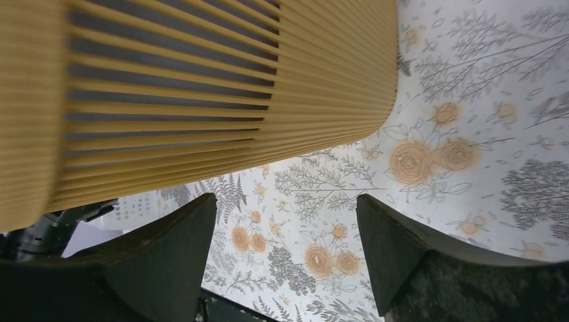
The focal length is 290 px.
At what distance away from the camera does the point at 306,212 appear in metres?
0.38

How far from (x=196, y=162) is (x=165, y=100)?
3.7 cm

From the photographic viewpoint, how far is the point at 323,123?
0.625 ft

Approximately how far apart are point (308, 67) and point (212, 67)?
0.06 metres

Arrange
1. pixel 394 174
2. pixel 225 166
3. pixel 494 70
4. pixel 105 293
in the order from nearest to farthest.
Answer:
1. pixel 105 293
2. pixel 225 166
3. pixel 494 70
4. pixel 394 174

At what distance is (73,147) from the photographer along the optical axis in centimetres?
7.8

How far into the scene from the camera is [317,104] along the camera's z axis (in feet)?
0.57

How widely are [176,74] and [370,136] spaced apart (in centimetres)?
25.2

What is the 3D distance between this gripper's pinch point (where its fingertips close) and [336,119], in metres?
0.08

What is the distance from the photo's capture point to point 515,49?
230mm

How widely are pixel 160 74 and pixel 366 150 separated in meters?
0.26

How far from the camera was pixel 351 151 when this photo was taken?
0.33 metres

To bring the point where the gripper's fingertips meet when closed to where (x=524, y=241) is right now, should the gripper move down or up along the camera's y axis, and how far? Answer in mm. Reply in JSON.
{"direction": "down", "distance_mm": 46}

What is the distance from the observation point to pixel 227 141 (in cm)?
13.2

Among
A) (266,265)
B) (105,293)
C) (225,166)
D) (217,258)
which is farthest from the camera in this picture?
(217,258)

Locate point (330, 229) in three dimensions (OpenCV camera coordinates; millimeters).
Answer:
(53, 80, 356)

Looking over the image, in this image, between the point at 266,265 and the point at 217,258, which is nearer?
the point at 266,265

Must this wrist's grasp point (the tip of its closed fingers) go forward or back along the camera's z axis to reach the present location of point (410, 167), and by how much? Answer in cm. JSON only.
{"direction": "forward", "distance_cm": 14.0}

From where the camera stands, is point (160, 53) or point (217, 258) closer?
point (160, 53)

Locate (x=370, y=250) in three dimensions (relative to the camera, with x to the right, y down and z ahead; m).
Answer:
(0.036, 0.037, 0.125)

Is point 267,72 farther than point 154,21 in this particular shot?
Yes

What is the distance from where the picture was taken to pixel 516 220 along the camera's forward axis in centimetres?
24.1

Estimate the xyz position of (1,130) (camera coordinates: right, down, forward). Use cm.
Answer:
(-6.3, -0.7, 6.3)

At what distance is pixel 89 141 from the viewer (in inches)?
3.18

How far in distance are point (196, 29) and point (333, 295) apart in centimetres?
35.0

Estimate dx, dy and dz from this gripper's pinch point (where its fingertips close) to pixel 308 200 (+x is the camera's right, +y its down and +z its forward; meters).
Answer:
(0.028, 0.028, 0.223)

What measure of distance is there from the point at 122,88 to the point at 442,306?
0.332 ft
